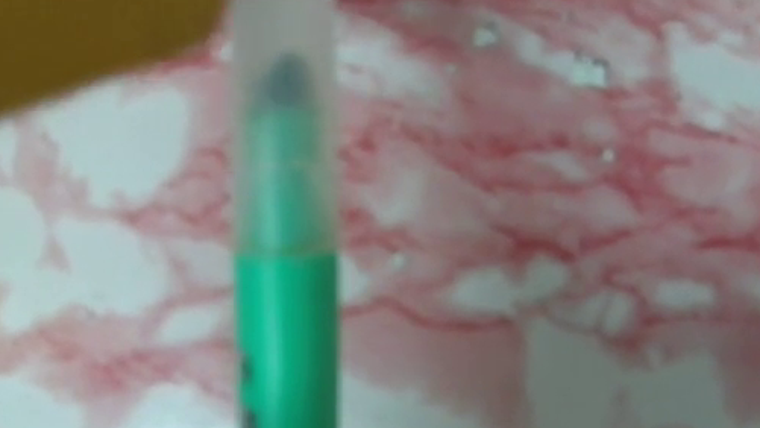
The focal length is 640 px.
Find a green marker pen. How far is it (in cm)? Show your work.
Position in the image: (285, 211)
Endpoints: (239, 340), (337, 339)
Apparent size = √((337 − 239)² + (340 − 339)²) = 98 px
Physical size ≈ 1.3 cm
Distance = focal length × physical size / apparent size = 640 × 1.3 / 98 = 8.5 cm
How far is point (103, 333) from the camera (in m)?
0.182
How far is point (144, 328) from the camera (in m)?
0.178
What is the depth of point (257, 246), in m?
0.083
